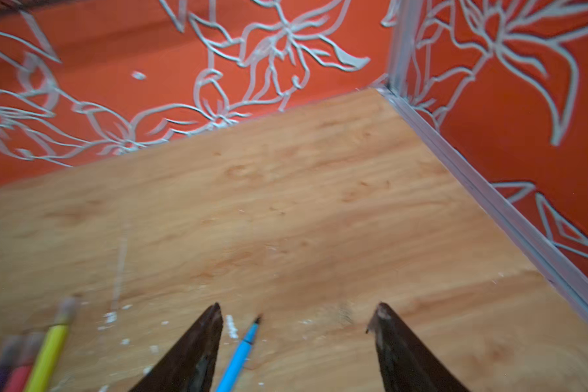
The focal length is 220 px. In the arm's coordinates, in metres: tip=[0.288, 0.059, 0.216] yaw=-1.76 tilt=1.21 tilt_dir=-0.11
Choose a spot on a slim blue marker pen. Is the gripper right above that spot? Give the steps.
Slim blue marker pen: pixel (230, 377)
Spot straight below the gripper: (332, 366)
Offset right in the image ≈ -0.105 m
Offset up in the image ≈ -0.008 m
Image right, in the arm's axes = (cos(yaw), sin(yaw)) = (cos(-1.76), sin(-1.76)) = (-0.188, -0.982)
Image up, in the arm's axes = (-sin(yaw), cos(yaw)) = (0.982, -0.188)
Move = offset right × image right + offset up × image up = -0.105 × (-0.188, -0.982) + (-0.008) × (0.982, -0.188) = (0.012, 0.105) m
Goal = tip + move = (0.288, 0.059) + (0.012, 0.105) = (0.300, 0.164) m
Distance to move = √(0.012² + 0.105²) = 0.106 m
Lined up (within 0.02 m)? 0.106 ≥ 0.02, so no
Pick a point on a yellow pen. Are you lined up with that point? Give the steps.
Yellow pen: pixel (47, 360)
Spot straight below the gripper: (332, 366)
Offset right in the image ≈ -0.342 m
Offset up in the image ≈ 0.012 m
Image right, in the arm's axes = (cos(yaw), sin(yaw)) = (cos(-1.76), sin(-1.76)) = (-0.188, -0.982)
Image up, in the arm's axes = (-sin(yaw), cos(yaw)) = (0.982, -0.188)
Move = offset right × image right + offset up × image up = -0.342 × (-0.188, -0.982) + 0.012 × (0.982, -0.188) = (0.076, 0.334) m
Goal = tip + move = (0.288, 0.059) + (0.076, 0.334) = (0.364, 0.393) m
Distance to move = √(0.076² + 0.334²) = 0.343 m
Lined up (within 0.02 m)? 0.343 ≥ 0.02, so no
